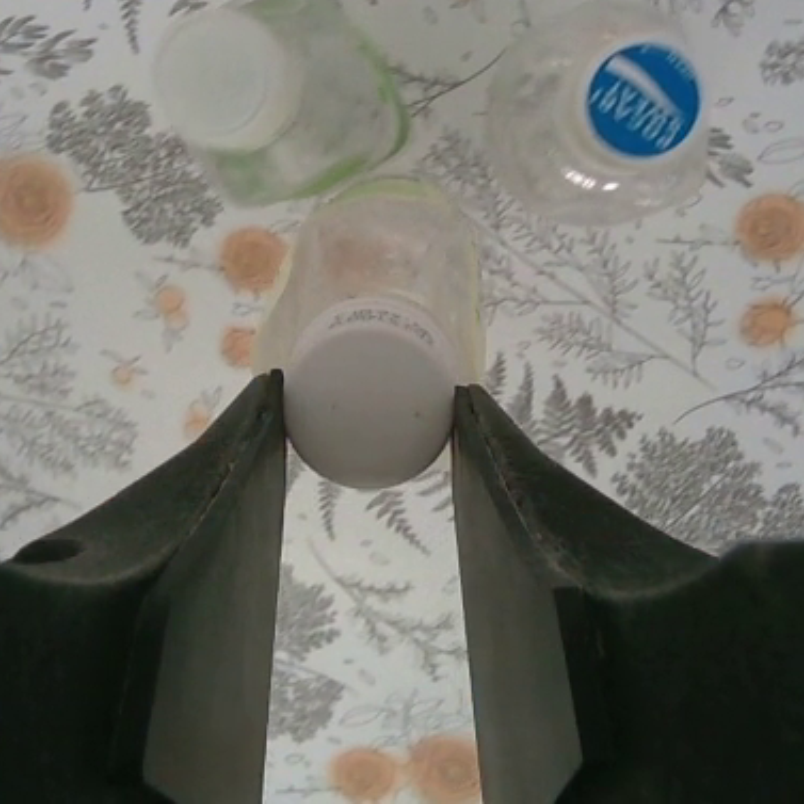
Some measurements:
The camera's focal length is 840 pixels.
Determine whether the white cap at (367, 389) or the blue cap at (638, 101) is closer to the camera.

the white cap

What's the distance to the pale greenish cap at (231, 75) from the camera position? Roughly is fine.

approx. 8 inches

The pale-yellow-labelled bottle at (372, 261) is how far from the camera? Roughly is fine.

approx. 7 inches

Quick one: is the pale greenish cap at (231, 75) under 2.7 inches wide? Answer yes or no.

yes

